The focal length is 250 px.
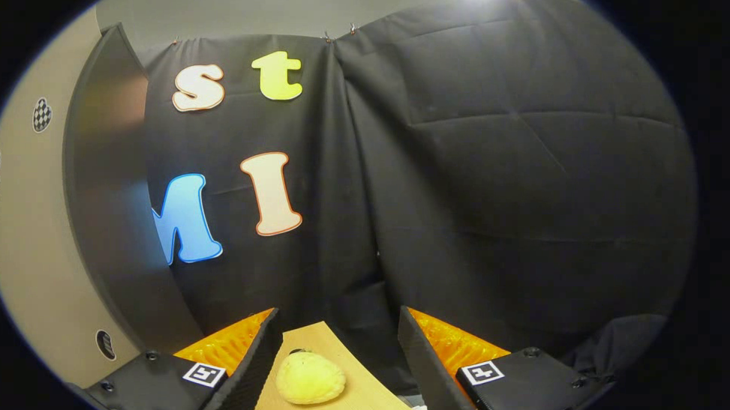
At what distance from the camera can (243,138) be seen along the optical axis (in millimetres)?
696

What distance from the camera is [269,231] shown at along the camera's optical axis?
2.440 feet

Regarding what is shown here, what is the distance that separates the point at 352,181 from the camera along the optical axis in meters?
0.83

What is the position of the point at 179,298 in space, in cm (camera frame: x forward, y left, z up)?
(39.9, 43.4, -25.2)

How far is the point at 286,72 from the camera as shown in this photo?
778mm

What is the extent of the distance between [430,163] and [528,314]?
0.58 m

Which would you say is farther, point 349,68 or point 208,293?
point 349,68

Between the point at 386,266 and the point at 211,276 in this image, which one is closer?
the point at 211,276

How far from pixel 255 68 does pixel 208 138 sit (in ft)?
1.23

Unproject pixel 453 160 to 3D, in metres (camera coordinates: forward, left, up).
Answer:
(0.614, -0.244, 0.140)

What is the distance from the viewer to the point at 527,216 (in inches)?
19.82

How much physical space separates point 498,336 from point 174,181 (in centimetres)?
112.3

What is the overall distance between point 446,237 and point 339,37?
1.01m

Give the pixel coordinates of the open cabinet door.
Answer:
(105, 224)

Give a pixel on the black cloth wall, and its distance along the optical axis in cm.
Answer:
(503,186), 53.7 cm

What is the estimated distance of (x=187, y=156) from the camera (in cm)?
56.9

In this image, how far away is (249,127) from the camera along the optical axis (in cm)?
70.9

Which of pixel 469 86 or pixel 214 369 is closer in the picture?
pixel 214 369

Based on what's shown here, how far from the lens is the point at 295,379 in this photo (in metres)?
0.36
